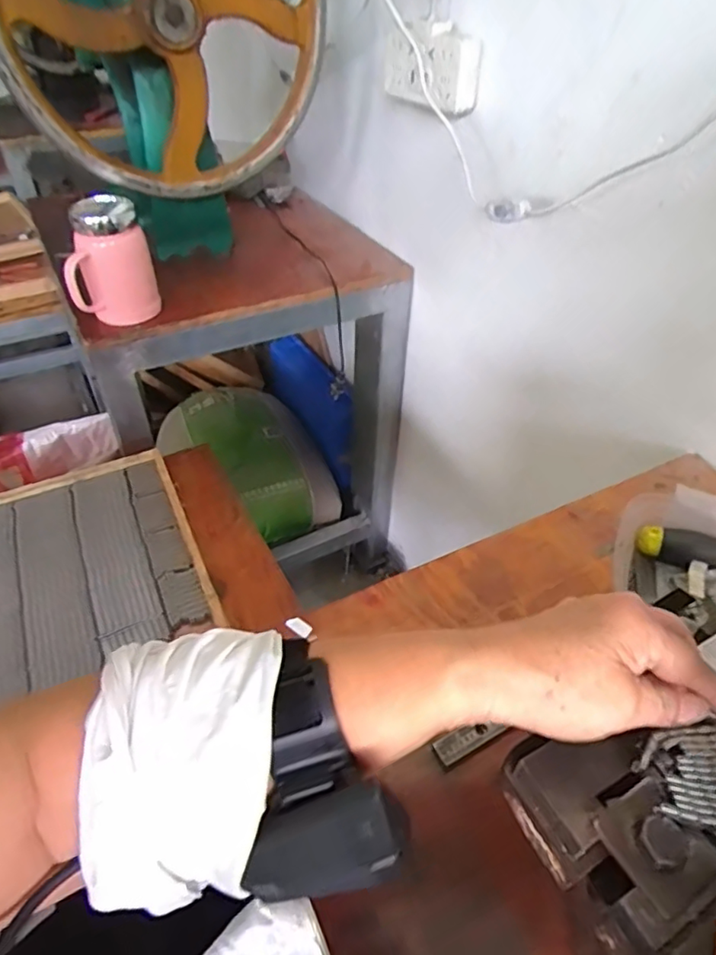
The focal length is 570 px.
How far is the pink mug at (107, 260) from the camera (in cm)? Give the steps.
Edge pixels: (90, 196), (121, 327)
Actual size ≈ 17.3 cm
Size in the image = √((121 - 90)² + (327 - 196)²) = 135 px
Depth = focal length · actual size / size in the image = 570 · 17.3 / 135 = 73.0 cm
